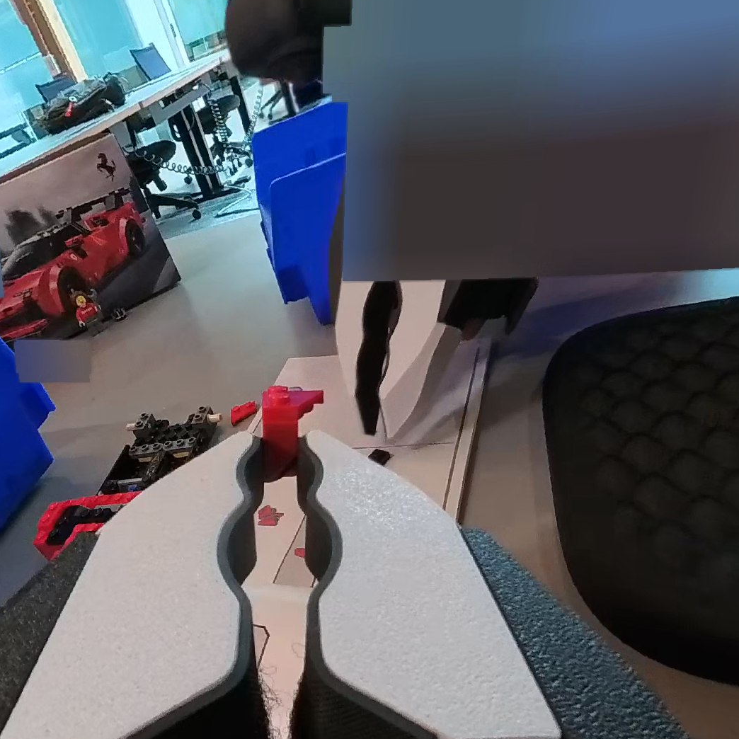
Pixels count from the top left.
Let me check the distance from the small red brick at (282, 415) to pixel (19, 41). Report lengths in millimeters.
6549 mm.
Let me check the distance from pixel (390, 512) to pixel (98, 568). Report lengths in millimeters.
49 mm.
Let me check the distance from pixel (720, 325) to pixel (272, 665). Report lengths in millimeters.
229 mm.
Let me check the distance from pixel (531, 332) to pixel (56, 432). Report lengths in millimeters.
326 mm.
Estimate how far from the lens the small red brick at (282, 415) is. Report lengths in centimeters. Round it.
13 cm.
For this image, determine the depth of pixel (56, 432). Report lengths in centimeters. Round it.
39 cm.
